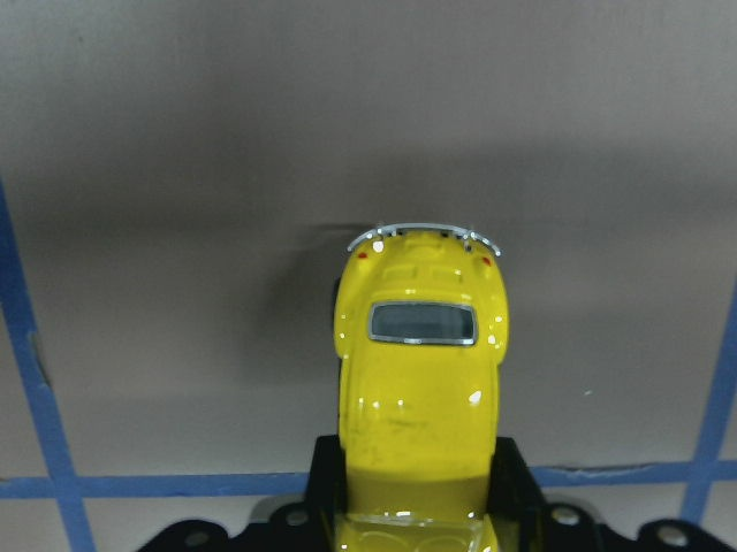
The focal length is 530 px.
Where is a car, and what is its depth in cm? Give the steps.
Location: (420, 315)
Endpoints: (340, 387), (498, 387)
Size in the image = 498 - 340 = 158 px
True size: about 4.0 cm
Depth = focal length * true size / size in the image = 530 * 4.0 / 158 = 13.4 cm
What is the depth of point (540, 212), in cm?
16.4
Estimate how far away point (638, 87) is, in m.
0.151
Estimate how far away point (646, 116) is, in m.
0.154
